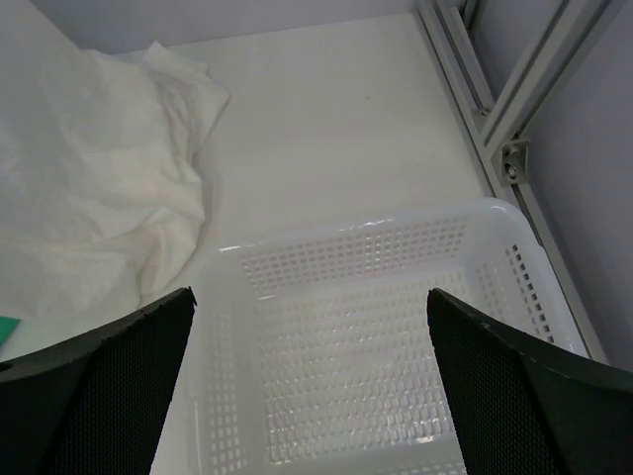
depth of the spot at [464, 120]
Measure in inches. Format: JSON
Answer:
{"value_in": 21.4}
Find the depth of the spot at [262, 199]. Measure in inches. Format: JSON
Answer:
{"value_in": 21.0}
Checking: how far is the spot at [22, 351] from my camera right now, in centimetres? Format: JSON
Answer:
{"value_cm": 47.2}
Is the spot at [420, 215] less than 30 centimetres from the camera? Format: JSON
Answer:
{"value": false}
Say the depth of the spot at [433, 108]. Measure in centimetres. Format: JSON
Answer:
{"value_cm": 57.5}
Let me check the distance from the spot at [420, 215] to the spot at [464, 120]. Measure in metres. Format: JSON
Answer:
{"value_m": 0.228}
